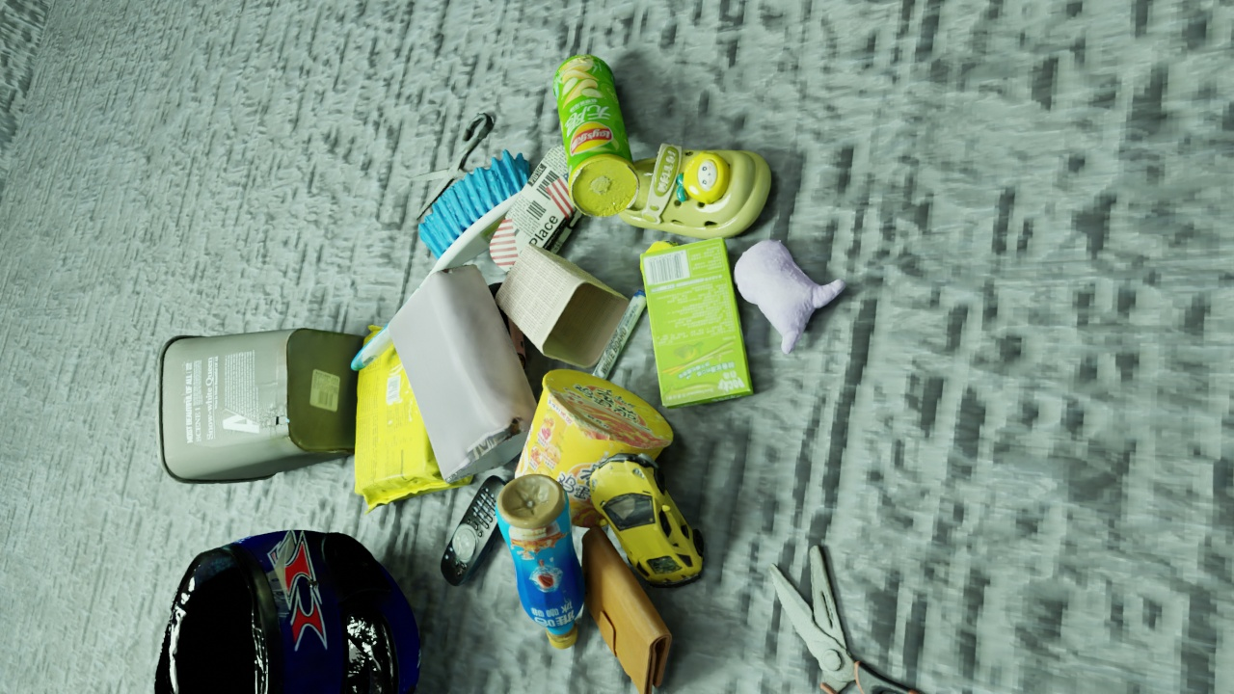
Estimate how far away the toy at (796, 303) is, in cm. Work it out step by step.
Opposite edges: (740, 256), (810, 317)
Physical span across the line of sight ≈ 8.7 cm
Span in the image = √((810 − 740)² + (317 − 256)²) = 93 px
Focal length ≈ 880 px
Depth = focal length × physical span / span in the image = 880 × 8.7 / 93 = 82.3 cm
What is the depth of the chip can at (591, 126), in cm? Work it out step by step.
Opposite edges: (570, 56), (610, 216)
Physical span across the line of sight ≈ 17.6 cm
Span in the image = √((610 − 570)² + (216 − 56)²) = 165 px
Depth = focal length × physical span / span in the image = 880 × 17.6 / 165 = 93.9 cm
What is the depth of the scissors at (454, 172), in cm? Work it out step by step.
Opposite edges: (493, 113), (417, 221)
Physical span across the line of sight ≈ 17.4 cm
Span in the image = √((493 − 417)² + (221 − 113)²) = 132 px
Depth = focal length × physical span / span in the image = 880 × 17.4 / 132 = 116.0 cm
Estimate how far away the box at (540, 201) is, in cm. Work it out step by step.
Opposite edges: (565, 153), (494, 263)
Physical span across the line of sight ≈ 14.8 cm
Span in the image = √((565 − 494)² + (263 − 153)²) = 131 px
Depth = focal length × physical span / span in the image = 880 × 14.8 / 131 = 99.4 cm
